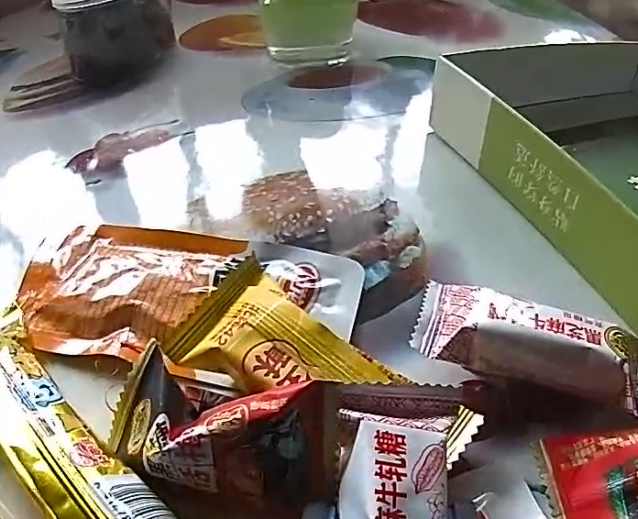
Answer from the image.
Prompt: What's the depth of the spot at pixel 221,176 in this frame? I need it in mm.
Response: I'd estimate 224mm.

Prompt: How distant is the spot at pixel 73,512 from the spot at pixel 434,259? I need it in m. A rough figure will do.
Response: Around 0.14m, point to point.

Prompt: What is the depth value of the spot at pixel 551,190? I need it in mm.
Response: It's about 184mm away.

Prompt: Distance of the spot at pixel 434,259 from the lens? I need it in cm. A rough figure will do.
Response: About 19cm.

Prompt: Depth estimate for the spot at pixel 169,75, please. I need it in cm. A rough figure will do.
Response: The spot at pixel 169,75 sits about 30cm away.

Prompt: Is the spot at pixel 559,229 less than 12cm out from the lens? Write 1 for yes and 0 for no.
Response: 0

